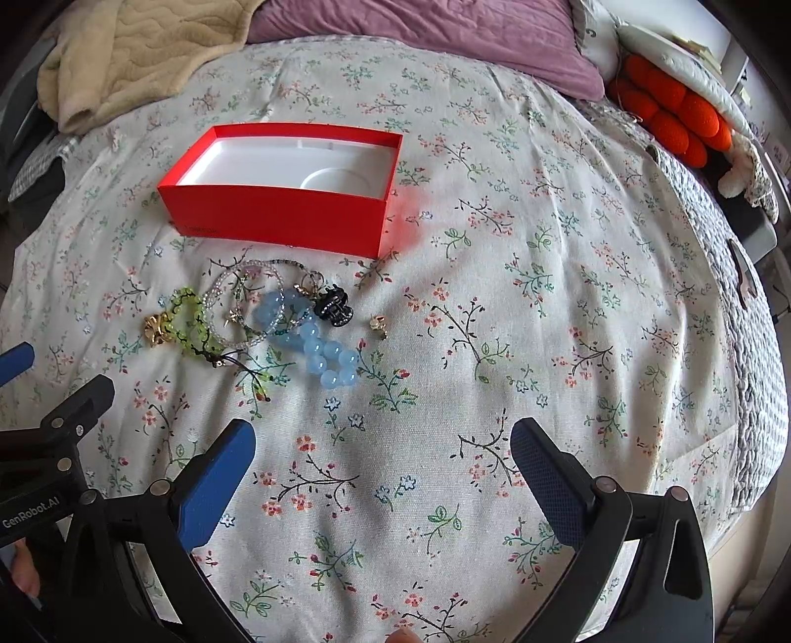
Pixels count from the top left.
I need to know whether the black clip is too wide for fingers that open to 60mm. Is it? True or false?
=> False
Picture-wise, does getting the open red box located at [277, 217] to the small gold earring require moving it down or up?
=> Down
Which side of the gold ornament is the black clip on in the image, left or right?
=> Right
